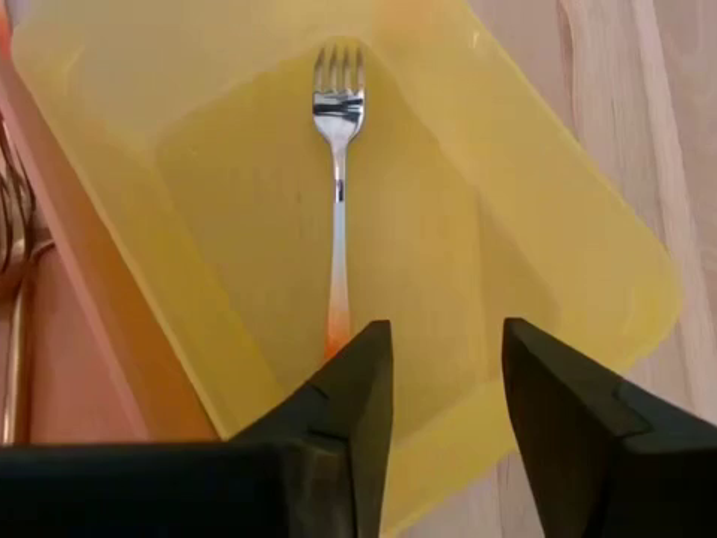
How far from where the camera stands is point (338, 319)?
0.636ft

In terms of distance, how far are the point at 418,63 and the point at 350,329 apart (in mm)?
125

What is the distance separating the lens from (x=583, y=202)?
7.97 inches

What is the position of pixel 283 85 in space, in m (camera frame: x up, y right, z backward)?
(0.082, -0.034, -0.220)

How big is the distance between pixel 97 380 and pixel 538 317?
6.86 inches

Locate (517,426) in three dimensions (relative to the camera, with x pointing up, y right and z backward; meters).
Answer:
(-0.031, 0.031, -0.093)

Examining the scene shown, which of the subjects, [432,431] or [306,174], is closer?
[432,431]

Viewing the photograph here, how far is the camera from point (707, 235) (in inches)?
7.78

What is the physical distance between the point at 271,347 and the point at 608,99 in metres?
0.186

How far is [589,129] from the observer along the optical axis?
21.1 cm

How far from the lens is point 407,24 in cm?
22.5

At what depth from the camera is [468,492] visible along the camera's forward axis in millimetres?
181

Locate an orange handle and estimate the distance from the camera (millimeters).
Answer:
[338,317], 194 millimeters

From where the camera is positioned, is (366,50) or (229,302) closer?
(229,302)

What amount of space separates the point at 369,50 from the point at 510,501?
20.2cm

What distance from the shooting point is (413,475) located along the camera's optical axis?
0.179 meters

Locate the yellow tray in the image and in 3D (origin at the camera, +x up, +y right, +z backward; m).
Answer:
[574, 224], at (0.019, 0.092, -0.200)

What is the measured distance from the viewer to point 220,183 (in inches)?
8.29

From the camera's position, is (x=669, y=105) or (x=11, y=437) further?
(x=669, y=105)
